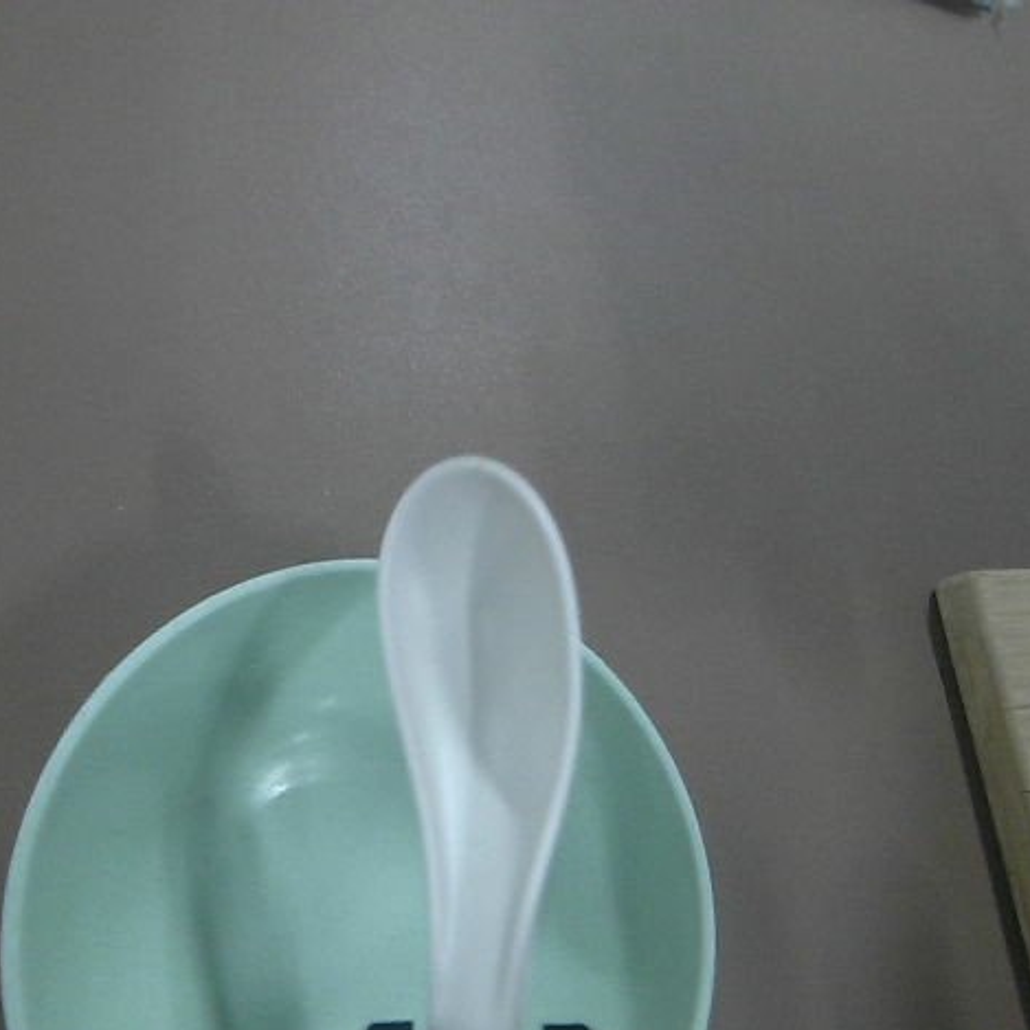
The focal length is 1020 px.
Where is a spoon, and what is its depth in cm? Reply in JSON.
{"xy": [479, 613], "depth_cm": 20.3}
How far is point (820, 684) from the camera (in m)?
0.292
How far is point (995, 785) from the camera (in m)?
0.289
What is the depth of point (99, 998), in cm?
19.6
